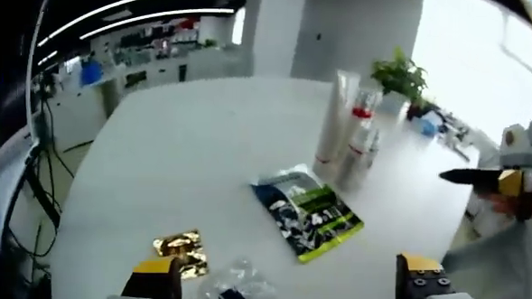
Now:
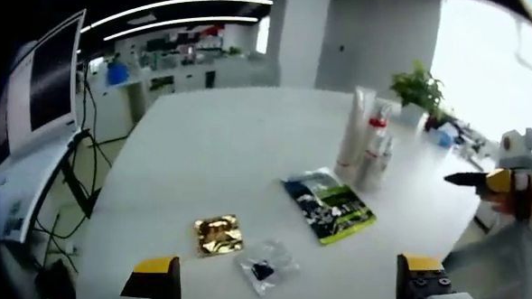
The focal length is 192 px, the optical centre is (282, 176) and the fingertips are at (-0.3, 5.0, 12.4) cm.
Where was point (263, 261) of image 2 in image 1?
[232, 288]
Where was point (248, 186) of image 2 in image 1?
[214, 193]
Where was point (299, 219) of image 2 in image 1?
[273, 232]
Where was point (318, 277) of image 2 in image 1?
out of view
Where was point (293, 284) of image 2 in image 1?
out of view
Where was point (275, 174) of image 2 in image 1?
[244, 177]
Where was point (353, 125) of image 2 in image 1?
[334, 116]
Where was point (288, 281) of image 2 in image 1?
out of view
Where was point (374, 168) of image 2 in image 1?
[359, 165]
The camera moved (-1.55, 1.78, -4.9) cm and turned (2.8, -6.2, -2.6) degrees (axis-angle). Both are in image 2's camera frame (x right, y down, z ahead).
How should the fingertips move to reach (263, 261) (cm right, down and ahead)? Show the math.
Match in image 1: (232, 288)
Lens distortion: too large to triangulate
Depth by eye ≈ 22.1 cm
Right of the camera ≈ -2.3 cm
Down from the camera ≈ 10.7 cm
From the fingertips = (right, down, depth) - fingertips = (-2.3, 10.7, 22.1) - (-0.3, 5.0, 12.4) = (-2.0, 5.7, 9.7) cm
Is that point where the fingertips would close? no
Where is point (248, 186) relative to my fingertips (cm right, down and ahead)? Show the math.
Match in image 1: (214, 193)
Lens distortion: too large to triangulate
Depth by eye ≈ 33.3 cm
Right of the camera = (x - centre x) * depth / focal length = (248 - 282) * 33.3 / 192 = -5.9 cm
Down from the camera = (y - centre y) * depth / focal length = (186 - 176) * 33.3 / 192 = 1.7 cm
From the fingertips = (right, down, depth) - fingertips = (-5.9, 1.7, 33.3) - (-0.3, 5.0, 12.4) = (-5.6, -3.3, 20.9) cm
Is that point where the fingertips would close? no
